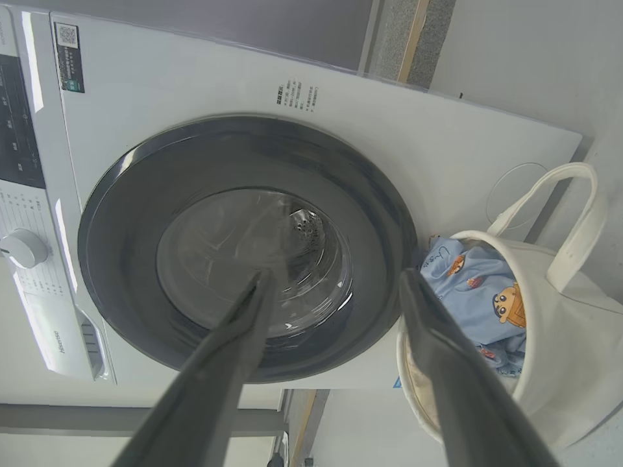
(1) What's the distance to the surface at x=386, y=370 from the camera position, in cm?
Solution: 65.6 centimeters
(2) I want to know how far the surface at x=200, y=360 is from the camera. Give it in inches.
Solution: 2.9 inches
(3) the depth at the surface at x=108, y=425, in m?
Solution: 1.767 meters
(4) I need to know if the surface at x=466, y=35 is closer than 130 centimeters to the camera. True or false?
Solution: true
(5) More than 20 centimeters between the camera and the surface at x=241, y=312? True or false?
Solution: false
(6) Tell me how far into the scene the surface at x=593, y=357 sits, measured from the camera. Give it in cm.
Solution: 32.0 centimeters
